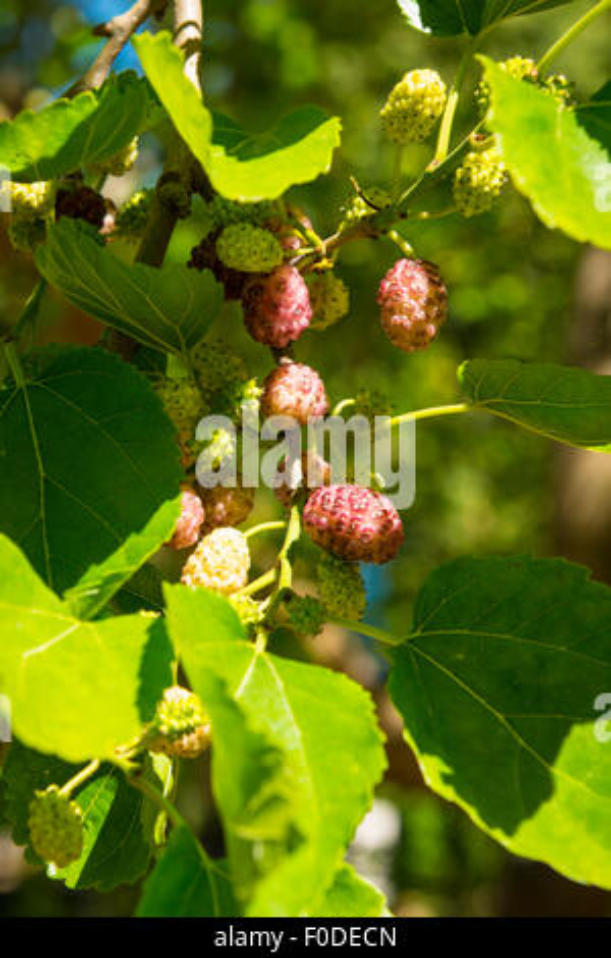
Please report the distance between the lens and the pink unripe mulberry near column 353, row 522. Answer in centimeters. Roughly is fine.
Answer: 37 centimeters.
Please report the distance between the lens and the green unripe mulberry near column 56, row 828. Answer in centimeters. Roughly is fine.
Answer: 35 centimeters.
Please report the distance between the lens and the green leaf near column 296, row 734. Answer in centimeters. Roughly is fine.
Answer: 33 centimeters.
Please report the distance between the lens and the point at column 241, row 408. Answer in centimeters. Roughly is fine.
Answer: 38 centimeters.
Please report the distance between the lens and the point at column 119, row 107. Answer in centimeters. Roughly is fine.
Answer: 36 centimeters.
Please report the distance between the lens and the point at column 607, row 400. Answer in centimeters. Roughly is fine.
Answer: 39 centimeters.
